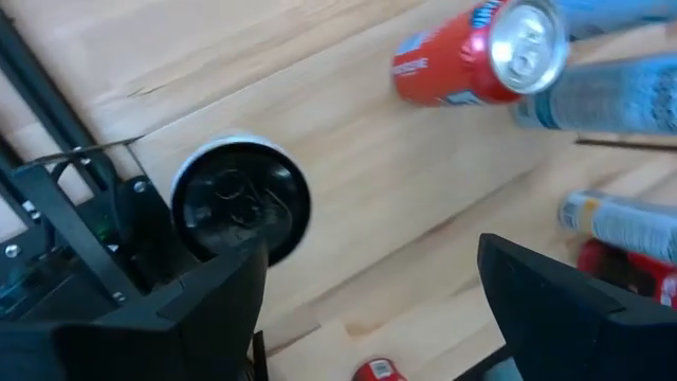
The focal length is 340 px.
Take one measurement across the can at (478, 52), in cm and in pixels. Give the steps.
True span ≈ 12.6 cm
Endpoints: (396, 54), (567, 50)
Apparent span = sqrt((567 - 396)^2 + (54 - 50)^2) = 171 px
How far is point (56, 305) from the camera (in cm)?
16.1
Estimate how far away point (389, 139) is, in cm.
31.7
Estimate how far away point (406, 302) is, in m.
0.414
